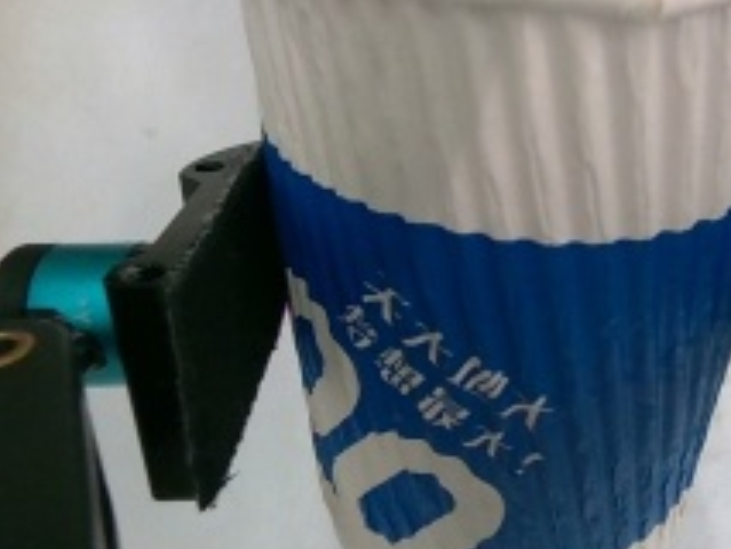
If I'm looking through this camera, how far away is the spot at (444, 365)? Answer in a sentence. The distance between the lens and the spot at (444, 365) is 3 inches.
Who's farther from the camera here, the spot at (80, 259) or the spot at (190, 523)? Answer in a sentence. Of the spot at (80, 259) and the spot at (190, 523), the one farther from the camera is the spot at (190, 523).
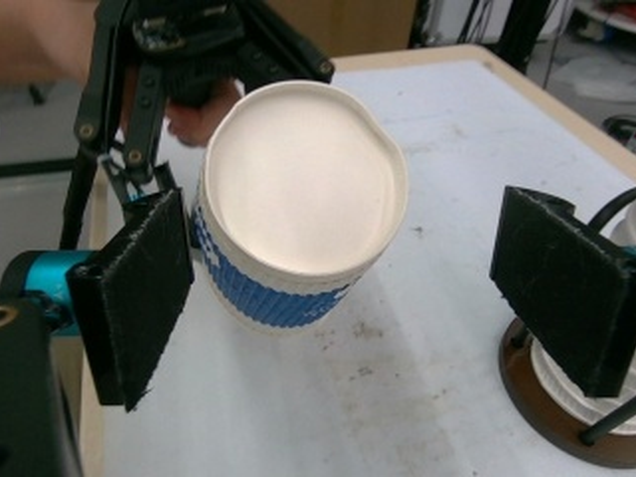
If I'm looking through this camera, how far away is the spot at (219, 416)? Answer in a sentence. The distance between the lens and the spot at (219, 416) is 10 inches.
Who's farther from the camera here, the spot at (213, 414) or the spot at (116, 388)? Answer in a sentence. Of the spot at (213, 414) and the spot at (116, 388), the one farther from the camera is the spot at (213, 414).
